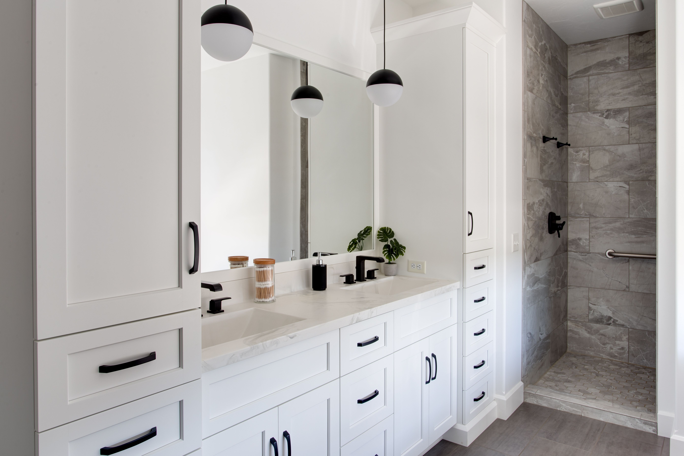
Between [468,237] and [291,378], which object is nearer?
[291,378]

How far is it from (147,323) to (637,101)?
4.08 meters

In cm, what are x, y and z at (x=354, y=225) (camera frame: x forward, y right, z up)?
(266, 8, 2)

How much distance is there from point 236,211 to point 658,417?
8.90 ft

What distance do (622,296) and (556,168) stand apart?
1.24 metres

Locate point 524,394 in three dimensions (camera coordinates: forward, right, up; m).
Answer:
(3.11, 1.29, -1.18)

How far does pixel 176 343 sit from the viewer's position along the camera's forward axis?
45.3 inches

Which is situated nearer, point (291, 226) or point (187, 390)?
point (187, 390)

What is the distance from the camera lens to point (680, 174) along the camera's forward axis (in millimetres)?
2402

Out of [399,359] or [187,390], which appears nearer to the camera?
[187,390]

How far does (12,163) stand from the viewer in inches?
37.1

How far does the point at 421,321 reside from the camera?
7.23ft

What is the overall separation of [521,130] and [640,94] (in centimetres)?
141

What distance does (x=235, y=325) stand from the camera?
5.83ft

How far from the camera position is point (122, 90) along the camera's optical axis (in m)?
1.04

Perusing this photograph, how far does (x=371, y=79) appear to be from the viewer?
223cm

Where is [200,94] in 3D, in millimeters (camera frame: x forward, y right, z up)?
(1174, -380, 359)

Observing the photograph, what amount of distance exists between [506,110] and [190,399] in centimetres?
254

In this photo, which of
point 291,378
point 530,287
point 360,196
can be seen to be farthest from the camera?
point 530,287

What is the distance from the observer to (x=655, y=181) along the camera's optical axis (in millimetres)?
3574

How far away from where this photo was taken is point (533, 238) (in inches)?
127

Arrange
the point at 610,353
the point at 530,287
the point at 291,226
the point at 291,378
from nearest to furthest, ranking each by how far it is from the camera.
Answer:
the point at 291,378, the point at 291,226, the point at 530,287, the point at 610,353

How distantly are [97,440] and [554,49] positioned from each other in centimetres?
401
